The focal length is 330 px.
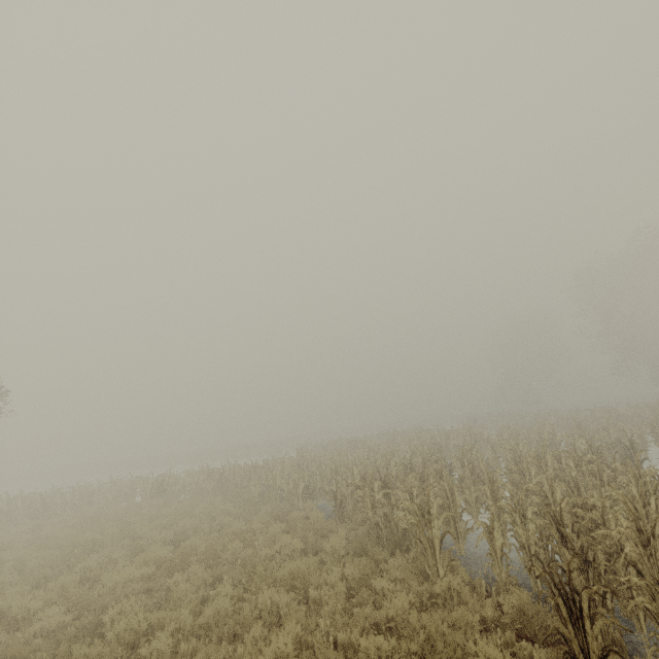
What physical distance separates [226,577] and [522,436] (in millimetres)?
18257

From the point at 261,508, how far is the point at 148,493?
9.79 metres

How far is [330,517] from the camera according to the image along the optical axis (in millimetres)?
12883

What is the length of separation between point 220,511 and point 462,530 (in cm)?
1020

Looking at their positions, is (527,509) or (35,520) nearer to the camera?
(527,509)

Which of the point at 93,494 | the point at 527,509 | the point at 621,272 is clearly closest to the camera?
the point at 527,509

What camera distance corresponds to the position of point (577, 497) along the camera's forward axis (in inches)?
262

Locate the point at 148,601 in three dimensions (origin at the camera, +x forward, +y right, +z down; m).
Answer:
(7.38, -4.05, 6.10)

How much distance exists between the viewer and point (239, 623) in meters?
5.93

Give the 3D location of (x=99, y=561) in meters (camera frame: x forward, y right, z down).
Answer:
(10.27, -7.17, 7.23)

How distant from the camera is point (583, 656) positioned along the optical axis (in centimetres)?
354

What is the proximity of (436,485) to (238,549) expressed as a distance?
5.97m

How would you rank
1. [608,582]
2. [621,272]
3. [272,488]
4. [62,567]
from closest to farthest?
[608,582] < [62,567] < [272,488] < [621,272]

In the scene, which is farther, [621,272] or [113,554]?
[621,272]

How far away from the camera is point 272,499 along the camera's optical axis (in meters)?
14.3

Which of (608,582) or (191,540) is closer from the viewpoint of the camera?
(608,582)

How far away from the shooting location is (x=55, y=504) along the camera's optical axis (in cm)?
1966

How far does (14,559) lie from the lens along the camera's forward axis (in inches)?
461

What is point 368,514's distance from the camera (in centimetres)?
908
